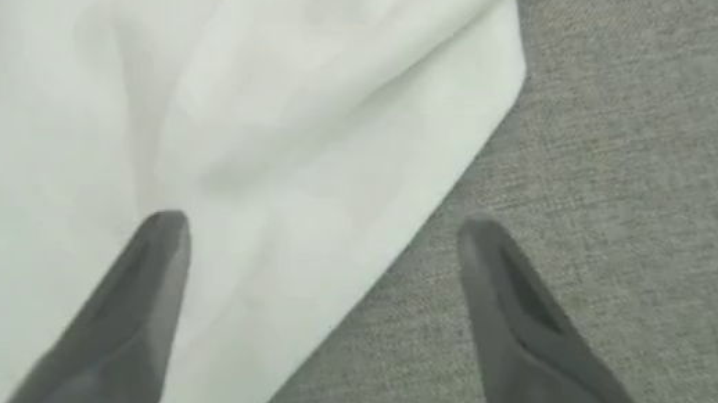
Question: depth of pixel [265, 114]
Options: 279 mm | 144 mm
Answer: 144 mm

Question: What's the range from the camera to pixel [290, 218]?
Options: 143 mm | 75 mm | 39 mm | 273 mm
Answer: 143 mm

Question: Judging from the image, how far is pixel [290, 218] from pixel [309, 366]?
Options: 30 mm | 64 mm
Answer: 30 mm

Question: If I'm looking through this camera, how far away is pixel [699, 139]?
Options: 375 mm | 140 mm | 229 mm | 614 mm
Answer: 140 mm

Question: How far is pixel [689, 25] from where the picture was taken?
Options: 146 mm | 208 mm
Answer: 146 mm

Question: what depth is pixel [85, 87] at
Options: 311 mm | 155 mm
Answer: 155 mm

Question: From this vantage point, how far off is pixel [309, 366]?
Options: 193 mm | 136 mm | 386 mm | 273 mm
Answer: 136 mm

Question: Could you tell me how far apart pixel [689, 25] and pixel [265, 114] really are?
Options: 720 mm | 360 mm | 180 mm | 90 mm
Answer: 90 mm

